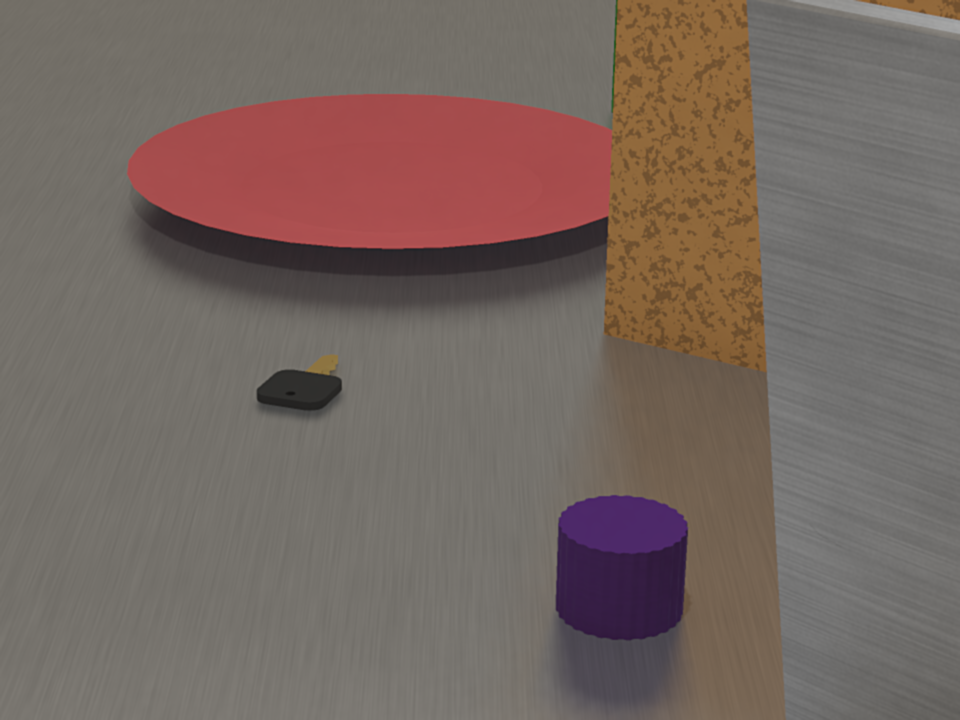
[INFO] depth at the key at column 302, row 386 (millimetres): 799
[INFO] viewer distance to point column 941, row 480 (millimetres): 478
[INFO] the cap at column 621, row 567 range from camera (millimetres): 621
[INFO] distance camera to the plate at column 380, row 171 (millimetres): 1058
